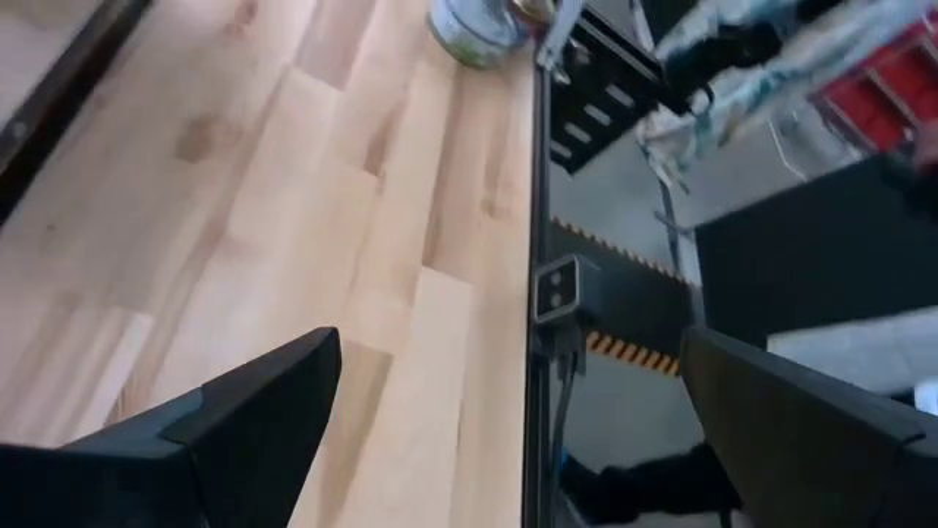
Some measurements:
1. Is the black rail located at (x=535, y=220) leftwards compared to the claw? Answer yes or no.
No
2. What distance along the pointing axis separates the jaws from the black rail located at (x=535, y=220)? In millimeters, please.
314 mm
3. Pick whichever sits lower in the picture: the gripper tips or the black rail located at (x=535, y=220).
The gripper tips
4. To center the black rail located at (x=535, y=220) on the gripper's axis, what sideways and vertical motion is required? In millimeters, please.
45 mm right, 49 mm down
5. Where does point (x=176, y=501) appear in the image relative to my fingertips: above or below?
Below
